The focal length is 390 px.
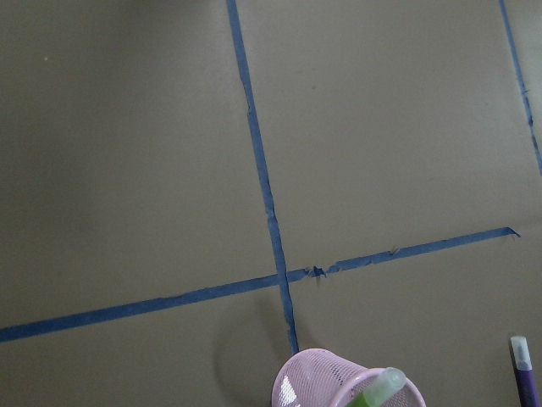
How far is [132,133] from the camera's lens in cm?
33.7

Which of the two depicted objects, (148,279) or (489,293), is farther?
(489,293)

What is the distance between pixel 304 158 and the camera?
1.293 ft

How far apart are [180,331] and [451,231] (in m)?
0.32

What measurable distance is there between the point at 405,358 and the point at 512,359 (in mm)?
155

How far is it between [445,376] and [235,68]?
385 mm

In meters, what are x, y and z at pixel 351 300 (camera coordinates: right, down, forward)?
(0.080, 0.094, 0.390)

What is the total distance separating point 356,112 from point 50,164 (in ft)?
0.98

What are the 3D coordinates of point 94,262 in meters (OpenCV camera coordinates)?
(-0.140, 0.045, 0.312)

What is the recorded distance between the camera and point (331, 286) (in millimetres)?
384

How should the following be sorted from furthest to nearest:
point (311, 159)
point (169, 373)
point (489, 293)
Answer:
1. point (489, 293)
2. point (311, 159)
3. point (169, 373)

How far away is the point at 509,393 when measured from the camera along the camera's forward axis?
1.463 feet

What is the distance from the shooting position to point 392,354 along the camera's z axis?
398 mm

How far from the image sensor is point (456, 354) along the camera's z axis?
427 millimetres

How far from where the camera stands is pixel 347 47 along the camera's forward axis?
43.5cm

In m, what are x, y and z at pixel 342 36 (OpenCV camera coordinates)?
(0.078, -0.186, 0.434)

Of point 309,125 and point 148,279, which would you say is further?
point 309,125

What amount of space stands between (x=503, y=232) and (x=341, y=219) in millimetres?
227

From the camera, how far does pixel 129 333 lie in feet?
1.03

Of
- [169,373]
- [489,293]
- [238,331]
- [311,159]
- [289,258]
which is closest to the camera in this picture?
[169,373]

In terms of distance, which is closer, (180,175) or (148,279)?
(148,279)

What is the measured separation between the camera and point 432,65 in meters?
0.48

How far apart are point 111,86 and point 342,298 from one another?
287 mm
